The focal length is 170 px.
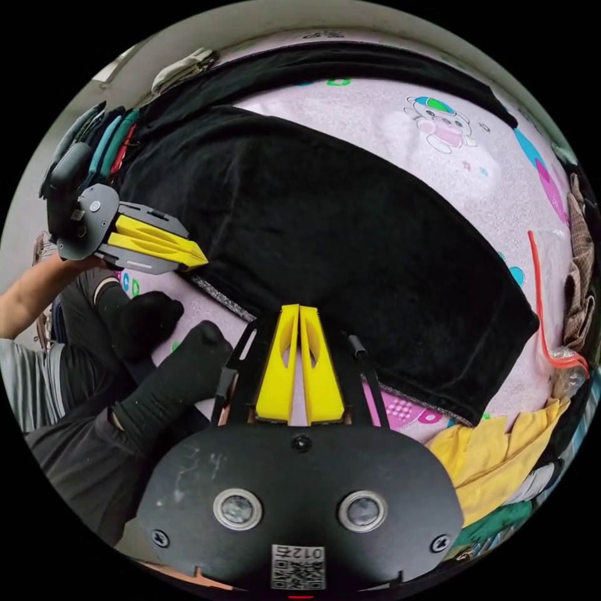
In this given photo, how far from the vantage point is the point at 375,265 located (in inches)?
7.20

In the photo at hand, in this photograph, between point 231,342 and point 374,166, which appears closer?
point 374,166

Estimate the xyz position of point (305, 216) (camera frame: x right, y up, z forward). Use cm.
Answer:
(0.5, 10.7, 19.4)

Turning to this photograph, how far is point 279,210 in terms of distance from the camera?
0.657 ft

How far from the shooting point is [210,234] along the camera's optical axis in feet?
0.742

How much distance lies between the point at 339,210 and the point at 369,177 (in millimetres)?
60

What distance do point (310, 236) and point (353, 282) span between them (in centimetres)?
7.2

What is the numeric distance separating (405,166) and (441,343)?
22.8cm

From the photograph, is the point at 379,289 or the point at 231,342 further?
the point at 231,342

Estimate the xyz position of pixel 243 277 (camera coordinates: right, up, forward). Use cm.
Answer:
(-7.7, 3.7, 21.9)

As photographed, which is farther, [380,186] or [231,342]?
[231,342]

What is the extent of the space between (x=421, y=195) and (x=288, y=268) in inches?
7.46

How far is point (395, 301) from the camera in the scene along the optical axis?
7.17 inches

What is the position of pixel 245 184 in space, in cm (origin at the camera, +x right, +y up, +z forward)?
(-8.0, 16.9, 20.5)

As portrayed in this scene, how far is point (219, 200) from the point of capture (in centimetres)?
21.7

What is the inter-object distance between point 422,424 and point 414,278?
220mm

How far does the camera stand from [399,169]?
15.9 centimetres

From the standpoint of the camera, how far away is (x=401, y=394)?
0.191 meters

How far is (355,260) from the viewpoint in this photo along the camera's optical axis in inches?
7.37

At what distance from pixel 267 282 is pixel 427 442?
354mm

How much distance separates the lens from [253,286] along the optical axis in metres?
0.217
